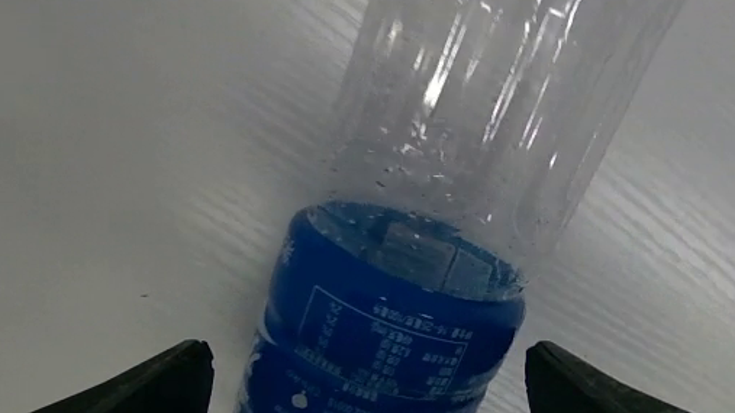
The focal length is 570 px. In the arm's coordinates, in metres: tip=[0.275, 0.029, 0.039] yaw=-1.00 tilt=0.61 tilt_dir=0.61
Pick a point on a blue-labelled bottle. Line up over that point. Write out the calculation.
Blue-labelled bottle: pixel (387, 380)
Spot straight below the gripper: (369, 349)
Offset right in the image ≈ 0.006 m
Offset up in the image ≈ 0.003 m
Image right, in the arm's axes = (cos(yaw), sin(yaw)) = (cos(-1.00), sin(-1.00)) = (0.540, -0.841)
Image up, in the arm's axes = (-sin(yaw), cos(yaw)) = (0.841, 0.540)
Move = offset right × image right + offset up × image up = 0.006 × (0.540, -0.841) + 0.003 × (0.841, 0.540) = (0.006, -0.003) m
New position = tip + move = (0.275, 0.029) + (0.006, -0.003) = (0.281, 0.026) m
Distance to move = √(0.006² + (-0.003)²) = 0.007 m
Lined up before the move (within 0.02 m)? 0.007 < 0.02, so yes
